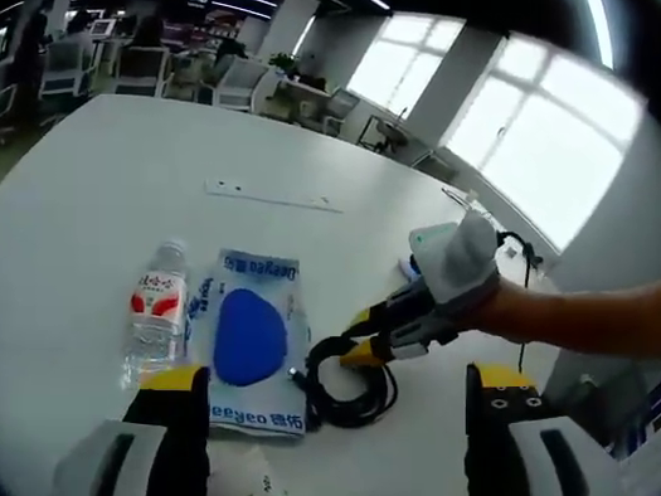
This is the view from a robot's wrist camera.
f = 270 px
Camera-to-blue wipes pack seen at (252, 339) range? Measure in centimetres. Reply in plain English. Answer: Somewhere near 24.7 cm.
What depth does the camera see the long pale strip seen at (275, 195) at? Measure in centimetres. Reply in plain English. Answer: Roughly 49.9 cm from the viewpoint.
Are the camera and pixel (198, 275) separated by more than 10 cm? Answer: Yes.
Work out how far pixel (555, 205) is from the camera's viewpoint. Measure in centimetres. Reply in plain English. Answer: I'd say 165.6 cm.
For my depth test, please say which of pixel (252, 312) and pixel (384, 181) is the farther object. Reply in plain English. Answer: Pixel (384, 181) is more distant.
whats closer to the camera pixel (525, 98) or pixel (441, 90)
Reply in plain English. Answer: Pixel (525, 98), I think.
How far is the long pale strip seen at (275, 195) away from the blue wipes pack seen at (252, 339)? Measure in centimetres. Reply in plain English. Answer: Around 31.8 cm, point to point.
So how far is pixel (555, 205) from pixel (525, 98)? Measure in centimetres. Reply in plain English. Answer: I'd say 112.1 cm.
